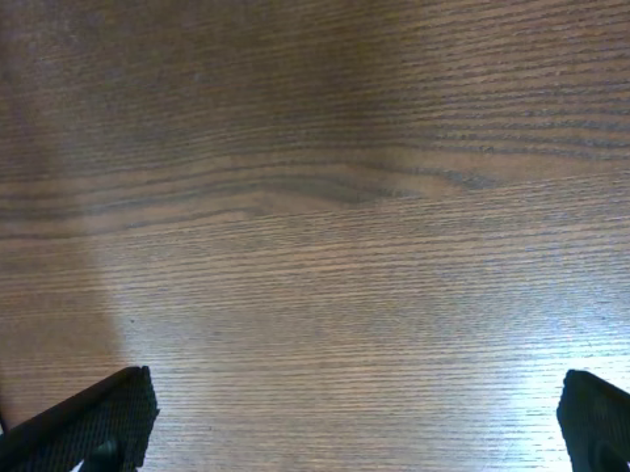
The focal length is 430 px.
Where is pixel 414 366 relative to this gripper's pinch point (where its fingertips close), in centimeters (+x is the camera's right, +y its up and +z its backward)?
(3.6, -2.4, -9.3)

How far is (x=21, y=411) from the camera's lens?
0.24 metres

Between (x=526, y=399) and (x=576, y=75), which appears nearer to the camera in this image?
(x=576, y=75)

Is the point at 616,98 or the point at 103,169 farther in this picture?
the point at 103,169

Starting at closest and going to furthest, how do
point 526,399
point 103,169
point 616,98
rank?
point 616,98 → point 526,399 → point 103,169

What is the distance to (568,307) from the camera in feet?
0.55

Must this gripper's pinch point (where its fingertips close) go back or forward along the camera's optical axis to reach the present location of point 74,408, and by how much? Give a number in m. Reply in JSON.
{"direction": "back", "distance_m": 0.019}

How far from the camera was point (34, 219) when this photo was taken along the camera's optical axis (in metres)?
0.22

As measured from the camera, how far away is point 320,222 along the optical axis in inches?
7.39

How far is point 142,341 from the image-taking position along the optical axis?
219mm

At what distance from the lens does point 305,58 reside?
17.8 cm

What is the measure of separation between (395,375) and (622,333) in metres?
0.10

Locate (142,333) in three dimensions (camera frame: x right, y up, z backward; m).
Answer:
(-0.085, -0.048, -0.219)

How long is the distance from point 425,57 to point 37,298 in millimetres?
222

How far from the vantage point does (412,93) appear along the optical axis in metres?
0.17

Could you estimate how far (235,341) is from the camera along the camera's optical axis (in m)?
0.21

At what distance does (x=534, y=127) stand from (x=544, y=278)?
6.2 cm

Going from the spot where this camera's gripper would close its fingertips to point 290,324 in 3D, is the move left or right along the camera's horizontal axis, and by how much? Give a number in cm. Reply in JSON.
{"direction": "left", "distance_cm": 1.9}

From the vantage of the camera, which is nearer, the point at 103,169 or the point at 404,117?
the point at 404,117

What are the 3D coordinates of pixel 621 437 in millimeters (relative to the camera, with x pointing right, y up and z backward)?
(53, -35, -69)

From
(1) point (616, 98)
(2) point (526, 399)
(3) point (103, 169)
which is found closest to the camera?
(1) point (616, 98)

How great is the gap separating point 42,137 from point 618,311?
10.65 inches

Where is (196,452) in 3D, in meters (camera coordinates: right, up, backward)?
(-0.060, -0.111, -0.222)

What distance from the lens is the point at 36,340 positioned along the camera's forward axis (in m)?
0.23

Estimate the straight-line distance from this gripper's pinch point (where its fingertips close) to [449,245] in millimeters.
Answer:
99

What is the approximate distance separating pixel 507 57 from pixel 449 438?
0.17 metres

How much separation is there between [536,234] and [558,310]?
0.111ft
